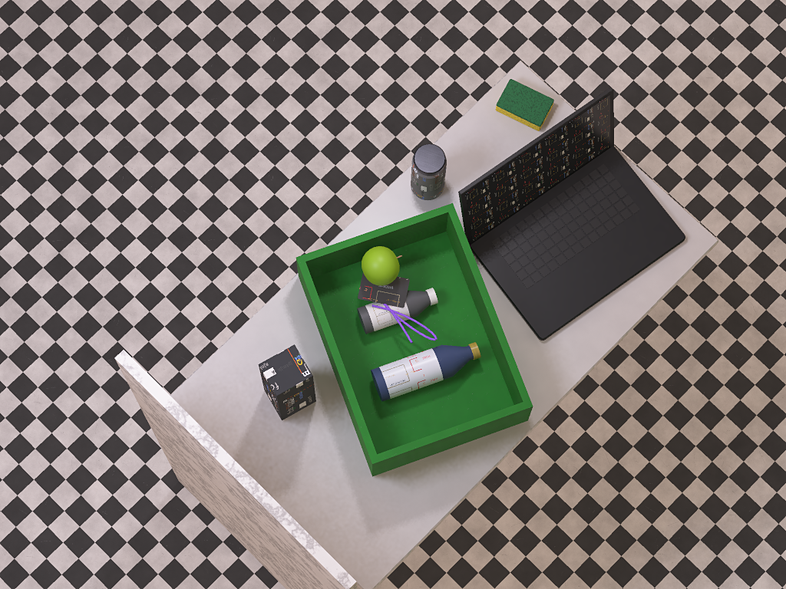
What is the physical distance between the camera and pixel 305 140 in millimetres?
4468

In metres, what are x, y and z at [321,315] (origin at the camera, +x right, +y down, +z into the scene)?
(-0.126, 0.037, 3.525)

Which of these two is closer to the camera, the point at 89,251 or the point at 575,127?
the point at 575,127

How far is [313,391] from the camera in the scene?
3.521 metres

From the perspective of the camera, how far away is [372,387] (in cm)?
361.0

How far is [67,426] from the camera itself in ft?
14.060

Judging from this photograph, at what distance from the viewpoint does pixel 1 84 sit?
14.756 ft

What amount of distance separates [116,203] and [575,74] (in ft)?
3.536

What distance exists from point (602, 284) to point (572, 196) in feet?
0.583

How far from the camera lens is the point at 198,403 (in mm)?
3602

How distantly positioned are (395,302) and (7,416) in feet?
3.657

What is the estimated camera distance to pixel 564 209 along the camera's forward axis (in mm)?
3695

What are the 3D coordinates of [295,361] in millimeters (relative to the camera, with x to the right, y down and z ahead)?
(-168, 116, 3418)

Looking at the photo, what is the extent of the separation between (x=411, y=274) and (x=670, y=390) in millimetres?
899

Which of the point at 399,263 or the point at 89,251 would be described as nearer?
the point at 399,263

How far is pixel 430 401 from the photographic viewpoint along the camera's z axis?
11.824ft
